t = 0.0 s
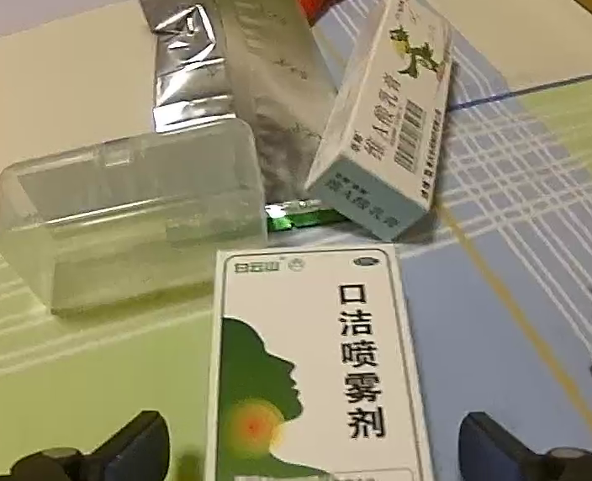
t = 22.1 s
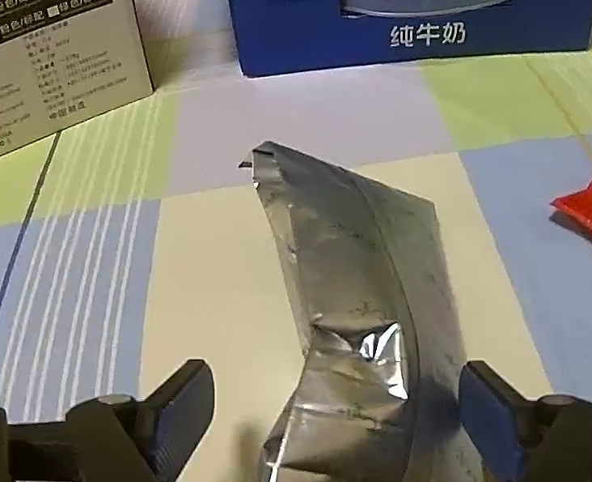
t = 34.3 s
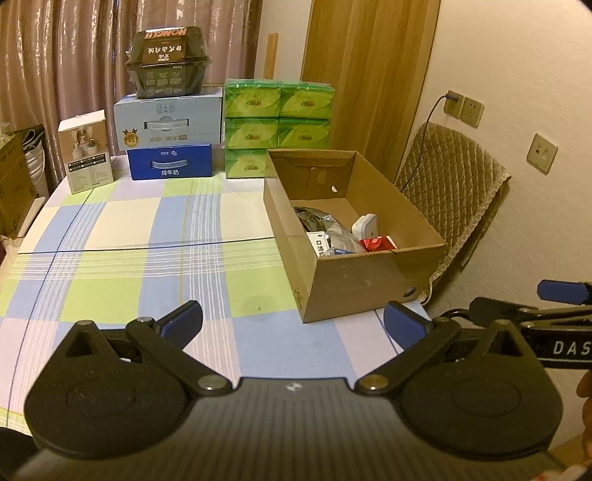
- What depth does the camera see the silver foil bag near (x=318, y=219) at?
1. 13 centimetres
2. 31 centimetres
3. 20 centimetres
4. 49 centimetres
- 4
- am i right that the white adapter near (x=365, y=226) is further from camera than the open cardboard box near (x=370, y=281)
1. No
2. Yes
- 2
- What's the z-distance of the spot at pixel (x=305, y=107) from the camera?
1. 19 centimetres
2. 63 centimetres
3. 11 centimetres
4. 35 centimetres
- 2
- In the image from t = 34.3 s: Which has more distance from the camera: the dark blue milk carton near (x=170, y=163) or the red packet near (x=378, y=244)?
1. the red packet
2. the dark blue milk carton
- 2
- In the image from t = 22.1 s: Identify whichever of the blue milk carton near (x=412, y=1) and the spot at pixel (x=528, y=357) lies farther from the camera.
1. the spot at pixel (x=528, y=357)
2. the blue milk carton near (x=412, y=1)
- 2
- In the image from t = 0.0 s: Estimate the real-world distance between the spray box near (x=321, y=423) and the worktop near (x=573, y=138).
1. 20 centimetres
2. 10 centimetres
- 1
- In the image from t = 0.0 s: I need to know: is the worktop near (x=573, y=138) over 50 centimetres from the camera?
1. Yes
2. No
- 2
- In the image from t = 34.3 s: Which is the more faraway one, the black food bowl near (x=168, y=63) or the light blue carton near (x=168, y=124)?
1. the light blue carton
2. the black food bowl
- 1
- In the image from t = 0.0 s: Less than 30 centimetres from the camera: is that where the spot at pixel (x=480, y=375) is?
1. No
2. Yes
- 2
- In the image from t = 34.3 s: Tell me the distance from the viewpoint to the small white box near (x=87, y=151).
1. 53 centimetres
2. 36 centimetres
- 1
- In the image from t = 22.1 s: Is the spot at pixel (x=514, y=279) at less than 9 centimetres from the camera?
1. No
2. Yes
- 1
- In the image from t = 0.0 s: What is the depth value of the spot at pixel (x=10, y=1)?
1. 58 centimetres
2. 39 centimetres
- 2
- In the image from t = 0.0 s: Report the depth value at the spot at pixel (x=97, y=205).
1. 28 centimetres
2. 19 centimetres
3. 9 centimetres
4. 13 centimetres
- 2
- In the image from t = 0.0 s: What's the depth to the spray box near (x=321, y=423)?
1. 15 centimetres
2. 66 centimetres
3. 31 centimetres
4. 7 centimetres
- 1
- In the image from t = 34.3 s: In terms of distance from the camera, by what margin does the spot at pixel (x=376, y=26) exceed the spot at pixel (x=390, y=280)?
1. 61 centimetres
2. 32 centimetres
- 2
